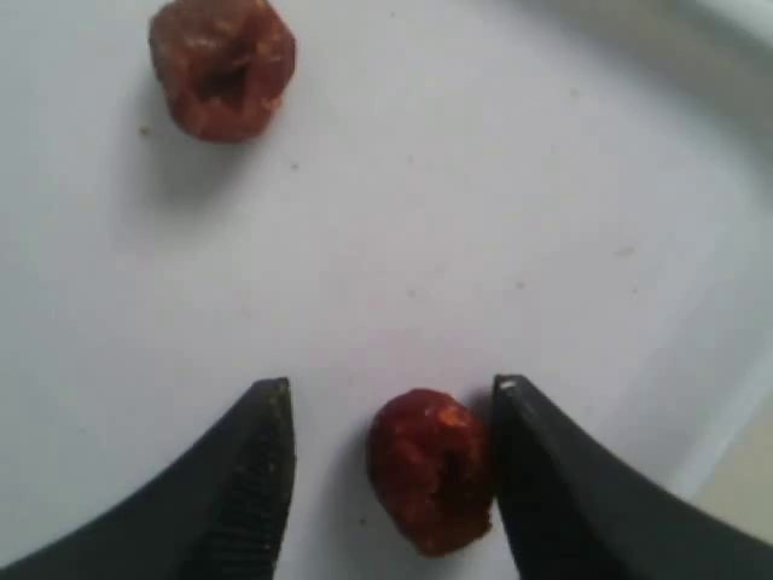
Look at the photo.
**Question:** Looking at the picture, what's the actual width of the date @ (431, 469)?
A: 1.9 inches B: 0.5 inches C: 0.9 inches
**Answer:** C

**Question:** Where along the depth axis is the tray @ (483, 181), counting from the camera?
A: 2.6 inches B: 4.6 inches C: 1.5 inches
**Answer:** B

